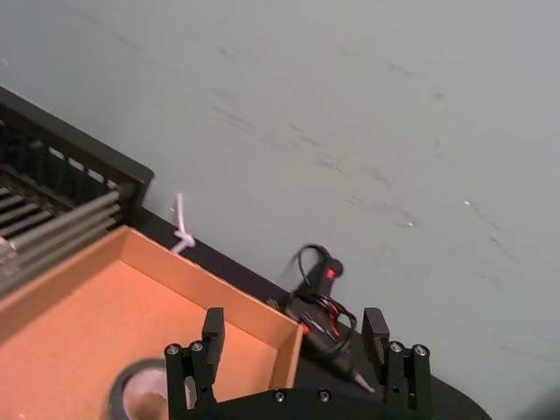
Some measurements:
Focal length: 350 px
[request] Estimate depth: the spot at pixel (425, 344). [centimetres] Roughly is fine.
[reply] 44 cm
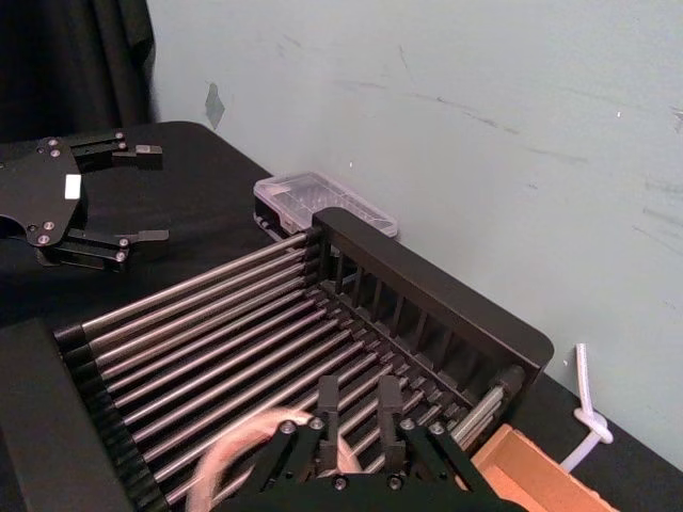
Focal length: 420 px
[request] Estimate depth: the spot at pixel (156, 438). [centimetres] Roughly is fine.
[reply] 28 cm
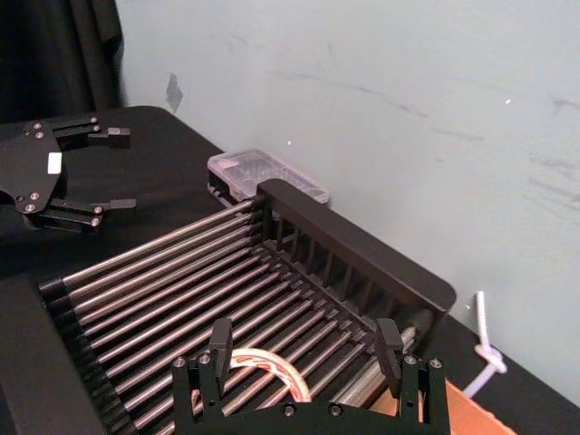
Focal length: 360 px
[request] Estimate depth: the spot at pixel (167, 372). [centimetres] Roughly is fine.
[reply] 29 cm
